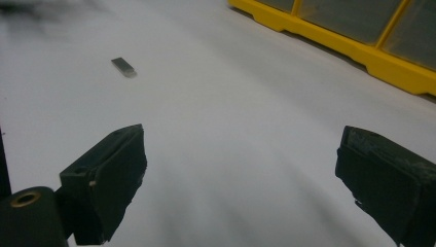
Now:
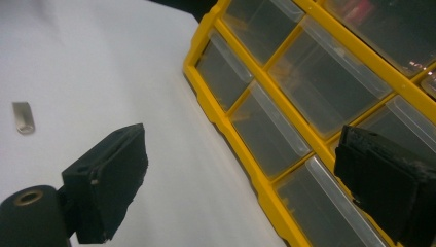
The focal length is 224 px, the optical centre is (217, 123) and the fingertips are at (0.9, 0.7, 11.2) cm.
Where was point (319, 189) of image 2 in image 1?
out of view
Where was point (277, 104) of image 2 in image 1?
out of view
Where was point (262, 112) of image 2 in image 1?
out of view
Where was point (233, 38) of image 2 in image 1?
out of view
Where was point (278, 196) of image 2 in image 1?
[392, 54]
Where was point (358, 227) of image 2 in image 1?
out of view
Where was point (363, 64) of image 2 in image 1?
out of view
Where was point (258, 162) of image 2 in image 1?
[351, 36]
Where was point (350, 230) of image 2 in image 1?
out of view
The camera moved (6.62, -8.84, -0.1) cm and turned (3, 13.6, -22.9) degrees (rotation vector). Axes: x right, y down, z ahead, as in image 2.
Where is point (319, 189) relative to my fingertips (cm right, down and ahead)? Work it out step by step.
Match in image 1: out of view, so can't triangulate
Estimated depth ≈ 25.4 cm
Right of the camera = (x − centre x) × depth ÷ focal length = (319 − 217) × 25.4 ÷ 224 = 11.6 cm
Down from the camera = (y − centre y) × depth ÷ focal length = (189 − 123) × 25.4 ÷ 224 = 7.5 cm
From the fingertips = (right, down, depth) − fingertips = (11.6, 7.5, 25.4) − (0.9, 0.7, 11.2) = (10.7, 6.8, 14.2) cm
Between the fingers? no
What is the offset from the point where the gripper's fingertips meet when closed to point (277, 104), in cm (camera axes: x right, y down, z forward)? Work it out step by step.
Match in image 1: out of view, so can't triangulate
Estimated depth ≈ 28.2 cm
Right of the camera = (x − centre x) × depth ÷ focal length = (277 − 217) × 28.2 ÷ 224 = 7.6 cm
Down from the camera = (y − centre y) × depth ÷ focal length = (104 − 123) × 28.2 ÷ 224 = -2.4 cm
From the fingertips = (right, down, depth) − fingertips = (7.6, -2.4, 28.2) − (0.9, 0.7, 11.2) = (6.7, -3.1, 17.0) cm
Between the fingers? no
